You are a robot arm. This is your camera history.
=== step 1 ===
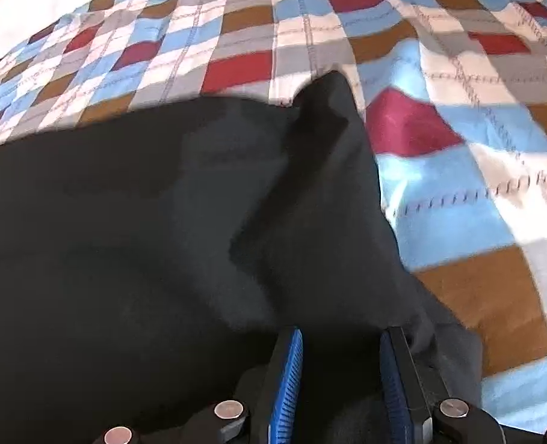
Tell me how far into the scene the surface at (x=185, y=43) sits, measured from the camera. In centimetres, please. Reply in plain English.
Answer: The surface at (x=185, y=43) has a depth from the camera of 44.8cm.
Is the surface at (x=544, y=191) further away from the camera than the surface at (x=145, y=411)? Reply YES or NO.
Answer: YES
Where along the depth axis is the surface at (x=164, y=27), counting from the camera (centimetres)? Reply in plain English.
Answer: The surface at (x=164, y=27) appears at a camera distance of 49.7cm.
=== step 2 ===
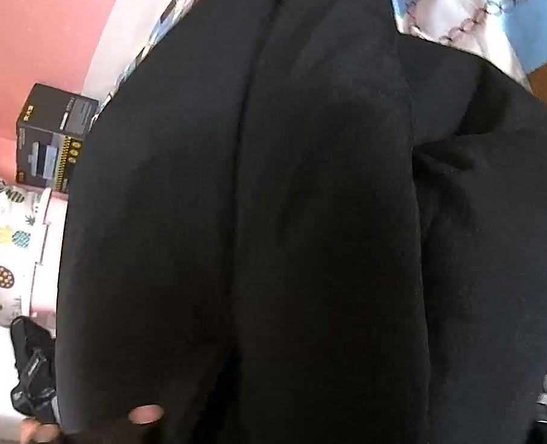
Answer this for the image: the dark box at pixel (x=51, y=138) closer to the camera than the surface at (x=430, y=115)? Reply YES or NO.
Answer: NO
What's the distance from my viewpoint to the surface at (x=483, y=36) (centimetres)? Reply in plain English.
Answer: The range from the camera to the surface at (x=483, y=36) is 14.6cm.
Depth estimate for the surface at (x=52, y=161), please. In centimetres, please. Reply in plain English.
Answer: The depth of the surface at (x=52, y=161) is 115.2cm.
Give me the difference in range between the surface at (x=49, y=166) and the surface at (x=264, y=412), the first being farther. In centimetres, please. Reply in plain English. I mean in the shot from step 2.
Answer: The distance from the camera to the surface at (x=49, y=166) exceeds that to the surface at (x=264, y=412) by 109.4cm.
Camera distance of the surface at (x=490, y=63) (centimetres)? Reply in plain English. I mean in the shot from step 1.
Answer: The camera's distance to the surface at (x=490, y=63) comes out to 32.3cm.
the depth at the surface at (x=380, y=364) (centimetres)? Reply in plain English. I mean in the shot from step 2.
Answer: From where the picture was taken, the surface at (x=380, y=364) is about 7.3cm away.
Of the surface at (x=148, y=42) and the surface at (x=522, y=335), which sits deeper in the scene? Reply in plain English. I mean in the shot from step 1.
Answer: When the surface at (x=148, y=42) and the surface at (x=522, y=335) are compared by camera distance, the farther is the surface at (x=148, y=42).
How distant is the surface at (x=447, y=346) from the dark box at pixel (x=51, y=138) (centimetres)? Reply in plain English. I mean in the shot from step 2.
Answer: The surface at (x=447, y=346) lies at a distance from the dark box at pixel (x=51, y=138) of about 127.4cm.
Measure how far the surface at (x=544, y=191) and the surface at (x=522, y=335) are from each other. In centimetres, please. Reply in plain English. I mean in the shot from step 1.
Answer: The straight-line distance between the surface at (x=544, y=191) and the surface at (x=522, y=335) is 11.3cm.
